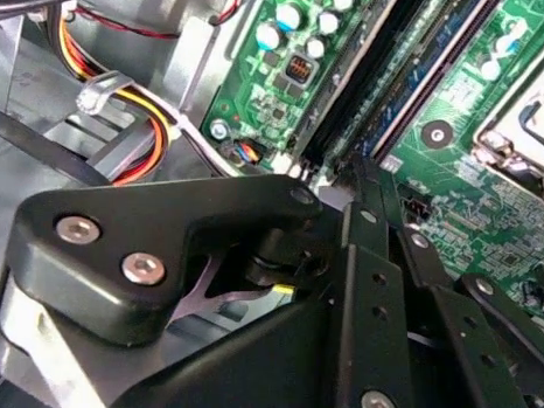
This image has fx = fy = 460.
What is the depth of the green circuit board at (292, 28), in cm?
16.5
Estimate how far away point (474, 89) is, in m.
0.168
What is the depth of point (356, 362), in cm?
7.0
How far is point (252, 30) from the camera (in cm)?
16.3
